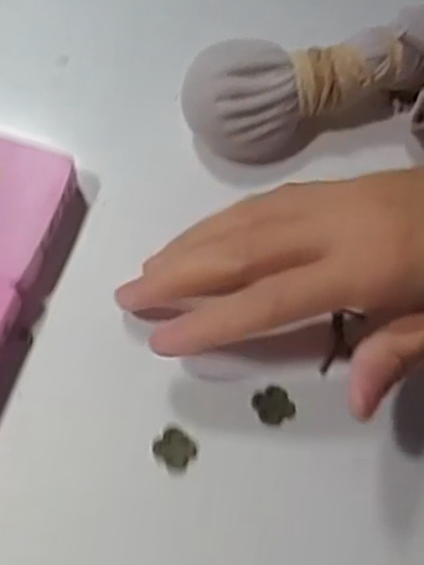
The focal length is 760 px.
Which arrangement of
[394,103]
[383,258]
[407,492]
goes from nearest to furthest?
[383,258] → [407,492] → [394,103]

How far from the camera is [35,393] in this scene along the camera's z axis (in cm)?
27.7

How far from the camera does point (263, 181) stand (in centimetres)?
31.9

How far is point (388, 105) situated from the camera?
1.061 feet

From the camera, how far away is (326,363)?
0.288m

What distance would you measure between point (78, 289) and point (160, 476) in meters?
0.076

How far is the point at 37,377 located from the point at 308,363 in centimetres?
9.8

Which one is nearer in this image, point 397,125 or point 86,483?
point 86,483

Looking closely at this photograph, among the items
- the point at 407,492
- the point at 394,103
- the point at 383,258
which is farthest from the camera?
the point at 394,103

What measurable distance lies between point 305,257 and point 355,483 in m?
0.084

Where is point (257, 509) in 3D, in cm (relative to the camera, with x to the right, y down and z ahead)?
(1.6, 7.8, 27.1)

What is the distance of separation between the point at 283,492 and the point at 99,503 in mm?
63

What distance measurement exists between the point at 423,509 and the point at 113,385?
0.119 meters

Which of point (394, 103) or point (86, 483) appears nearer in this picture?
point (86, 483)

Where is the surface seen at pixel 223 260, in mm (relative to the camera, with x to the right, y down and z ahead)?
(4, -8, 263)

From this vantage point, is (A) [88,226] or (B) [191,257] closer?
(B) [191,257]

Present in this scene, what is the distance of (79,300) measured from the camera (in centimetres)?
29.2

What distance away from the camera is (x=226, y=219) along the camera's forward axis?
0.279 m

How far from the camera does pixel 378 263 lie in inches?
9.65

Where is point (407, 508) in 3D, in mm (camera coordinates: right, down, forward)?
(70, 79, 273)

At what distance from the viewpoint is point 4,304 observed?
272 millimetres

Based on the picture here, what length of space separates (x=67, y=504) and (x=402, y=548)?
0.116 metres

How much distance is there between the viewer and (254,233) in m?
0.268
